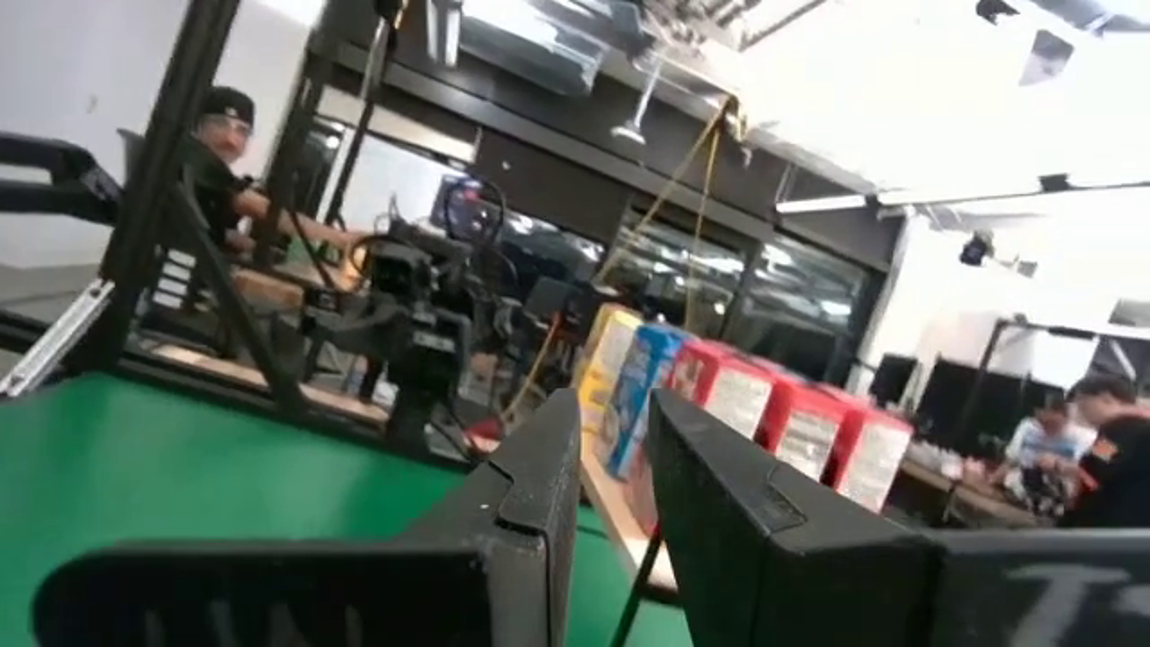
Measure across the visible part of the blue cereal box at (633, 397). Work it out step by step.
Actual span ~ 12.3 cm
Endpoints: (603, 463), (666, 326)
Span in pixels = sqrt((666 - 603)**2 + (463 - 326)**2) = 151 px
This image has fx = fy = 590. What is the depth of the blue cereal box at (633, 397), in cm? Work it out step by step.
Depth = focal length * actual span / span in pixels = 590 * 12.3 / 151 = 48.1 cm
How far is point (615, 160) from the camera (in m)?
4.591
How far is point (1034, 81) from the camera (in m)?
2.838
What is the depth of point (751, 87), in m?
4.083
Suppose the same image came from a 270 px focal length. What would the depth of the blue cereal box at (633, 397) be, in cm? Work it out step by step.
Depth = focal length * actual span / span in pixels = 270 * 12.3 / 151 = 22.0 cm
